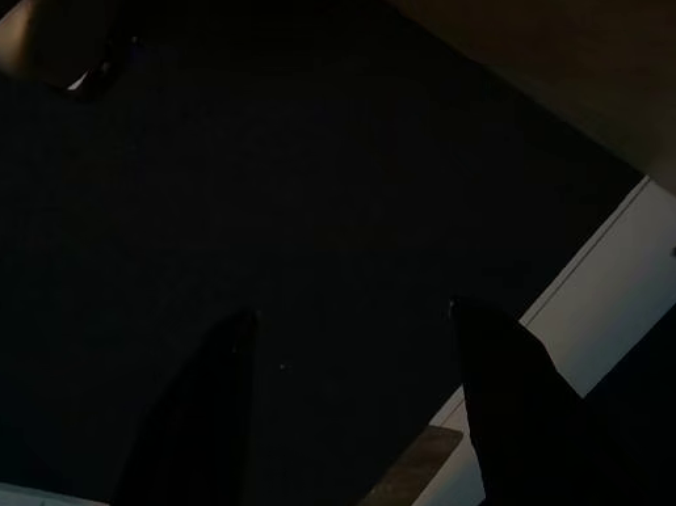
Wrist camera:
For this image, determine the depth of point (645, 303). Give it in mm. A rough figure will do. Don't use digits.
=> nine hundred forty-three millimetres
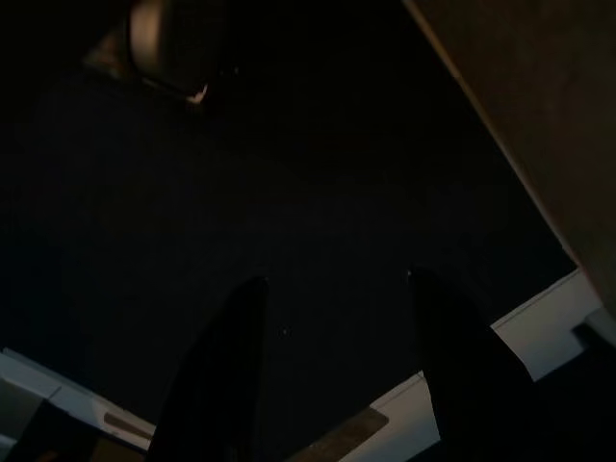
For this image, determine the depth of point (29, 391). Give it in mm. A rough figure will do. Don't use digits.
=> eight hundred forty-three millimetres
